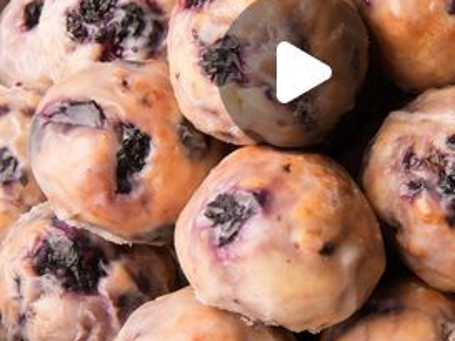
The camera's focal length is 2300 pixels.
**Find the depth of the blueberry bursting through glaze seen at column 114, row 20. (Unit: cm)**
~45.6 centimetres.

